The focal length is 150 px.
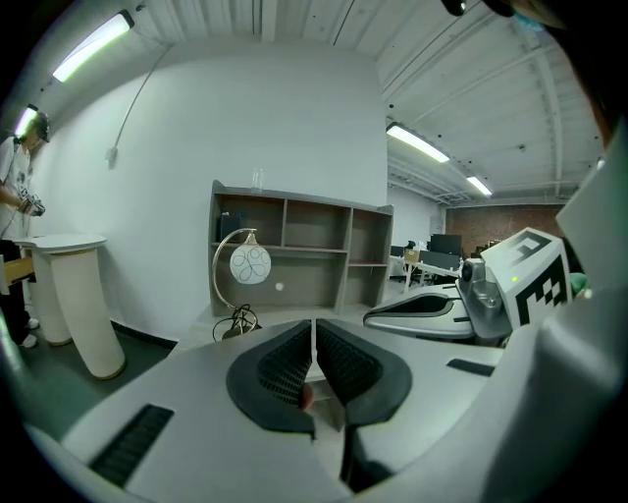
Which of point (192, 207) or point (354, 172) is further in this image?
point (354, 172)

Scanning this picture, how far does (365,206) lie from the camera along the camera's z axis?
0.815m

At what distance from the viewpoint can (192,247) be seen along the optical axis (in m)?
0.654

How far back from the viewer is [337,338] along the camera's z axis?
82mm

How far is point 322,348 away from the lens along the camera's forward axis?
9.6 cm

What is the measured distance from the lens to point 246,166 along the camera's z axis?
671 millimetres

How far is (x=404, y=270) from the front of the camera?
3.471 meters

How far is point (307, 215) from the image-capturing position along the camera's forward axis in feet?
2.466

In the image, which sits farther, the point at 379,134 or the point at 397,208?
the point at 397,208

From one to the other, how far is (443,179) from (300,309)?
4491mm

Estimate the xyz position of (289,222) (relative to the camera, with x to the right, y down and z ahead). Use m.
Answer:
(-0.116, -0.130, 0.733)

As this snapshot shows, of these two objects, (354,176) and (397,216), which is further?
(397,216)

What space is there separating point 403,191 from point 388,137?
7.636ft

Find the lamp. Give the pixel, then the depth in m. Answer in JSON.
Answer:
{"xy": [250, 263], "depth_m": 0.406}

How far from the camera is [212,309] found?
55.9 cm

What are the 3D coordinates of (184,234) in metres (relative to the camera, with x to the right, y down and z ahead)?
(-0.673, -0.074, 0.637)

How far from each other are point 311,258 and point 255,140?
0.708 metres

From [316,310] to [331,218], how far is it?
0.506 meters
